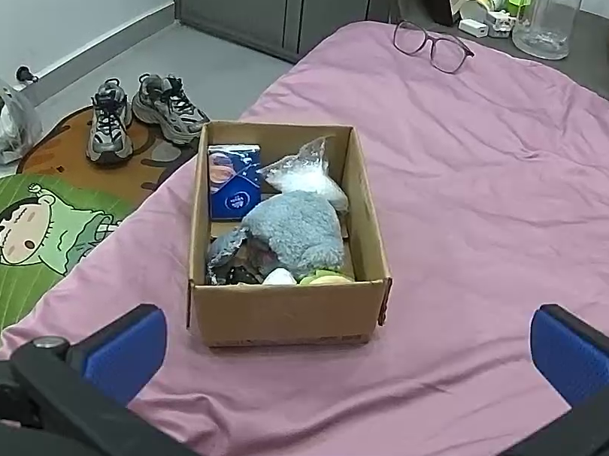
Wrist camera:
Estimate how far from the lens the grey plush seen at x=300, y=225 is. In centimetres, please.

approximately 48.3 centimetres

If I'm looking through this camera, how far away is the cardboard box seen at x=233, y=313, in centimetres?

approximately 42.0 centimetres

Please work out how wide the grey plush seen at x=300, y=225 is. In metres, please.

approximately 0.088 metres

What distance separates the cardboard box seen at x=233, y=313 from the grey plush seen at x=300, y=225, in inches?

approximately 4.0 inches

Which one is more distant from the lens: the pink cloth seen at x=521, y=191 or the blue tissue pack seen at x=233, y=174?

the pink cloth

